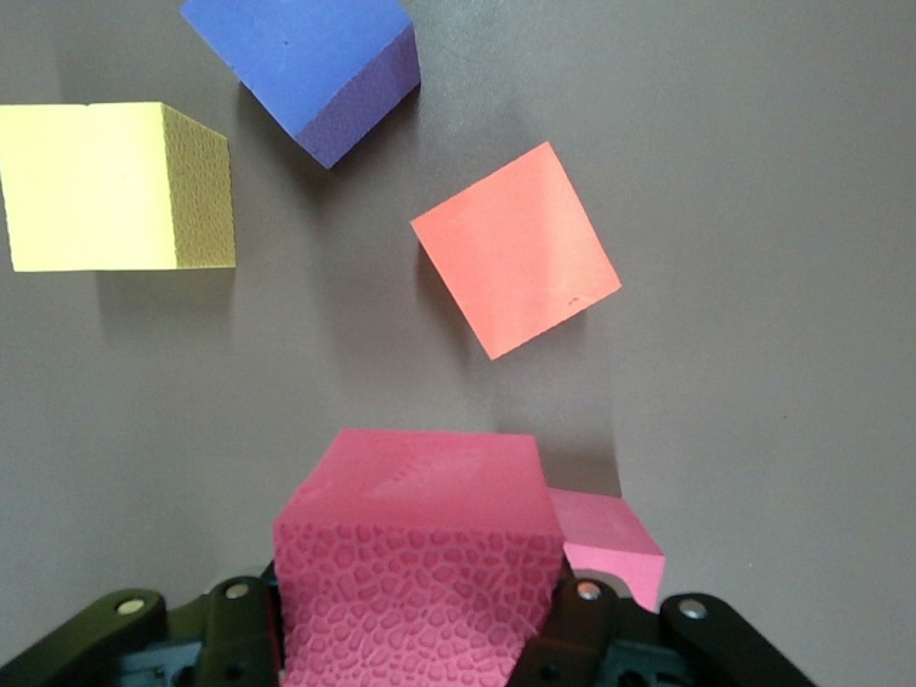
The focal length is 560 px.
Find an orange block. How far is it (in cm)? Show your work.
Position in the image: (515, 266)
Opposite edges: (478, 182), (560, 323)
Size in the image = √((560 − 478)² + (323 − 182)²) = 163 px
Physical size ≈ 6.2 cm
Depth = focal length × physical size ÷ size in the image = 560 × 6.2 ÷ 163 = 21.3 cm
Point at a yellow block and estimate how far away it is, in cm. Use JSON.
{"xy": [115, 185], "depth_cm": 20.4}
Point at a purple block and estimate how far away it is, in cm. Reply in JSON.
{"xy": [322, 65], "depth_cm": 19.9}
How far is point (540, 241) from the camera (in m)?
0.21
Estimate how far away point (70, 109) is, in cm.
19.9
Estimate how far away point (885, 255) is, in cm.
27.3
